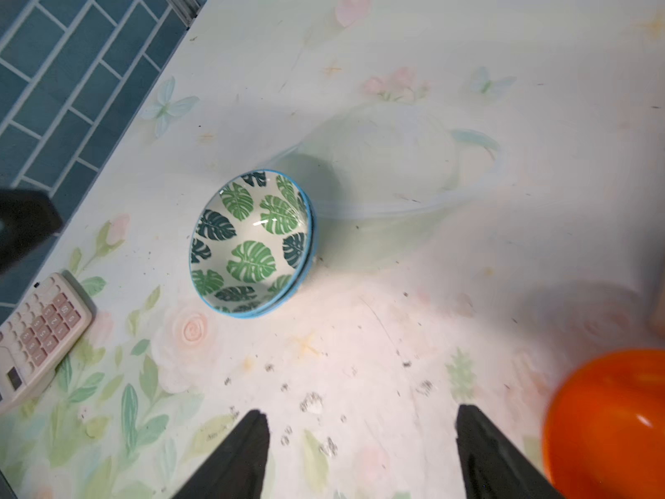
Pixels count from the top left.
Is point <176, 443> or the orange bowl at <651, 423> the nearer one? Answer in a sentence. Pretty sure it's the orange bowl at <651, 423>.
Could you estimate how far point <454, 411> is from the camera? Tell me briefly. About 210 mm.
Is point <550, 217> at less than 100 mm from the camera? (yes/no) No
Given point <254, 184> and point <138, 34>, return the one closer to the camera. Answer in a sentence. Point <254, 184> is nearer.
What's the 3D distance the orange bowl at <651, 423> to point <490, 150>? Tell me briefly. Roughly 225 mm in a straight line.
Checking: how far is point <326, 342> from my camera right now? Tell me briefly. 263 mm or so.
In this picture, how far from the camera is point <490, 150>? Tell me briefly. Depth: 265 mm.
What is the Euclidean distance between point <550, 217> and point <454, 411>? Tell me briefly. roughly 172 mm
